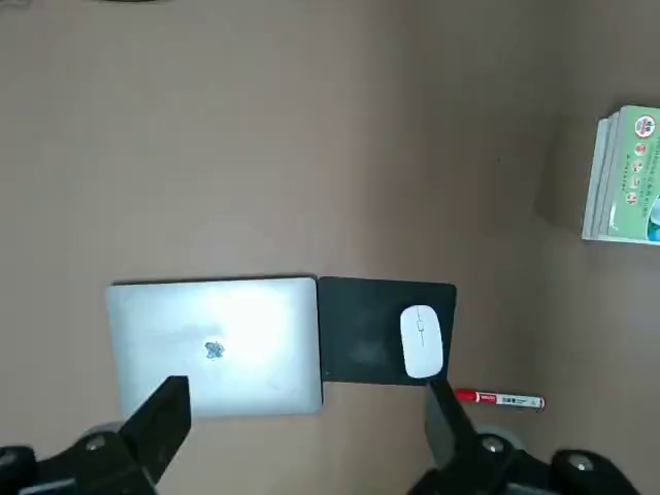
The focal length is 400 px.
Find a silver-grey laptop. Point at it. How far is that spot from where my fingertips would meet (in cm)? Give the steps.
Where the fingertips would meet: at (310, 383), depth ≈ 15.6 cm
Silver-grey laptop: at (241, 337), depth ≈ 58.9 cm
Ahead = object depth − fingertip depth = 58.9 − 15.6 = 43.3 cm
Right of the fingertips ≈ -12.4 cm
Down from the fingertips ≈ 7.4 cm
Total distance = √(ahead² + right² + down²) = √(43.3² + (-12.4)² + 7.4²) = 45.6 cm
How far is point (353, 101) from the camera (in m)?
0.554
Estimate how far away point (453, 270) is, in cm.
59.1
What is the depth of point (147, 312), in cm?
58.1
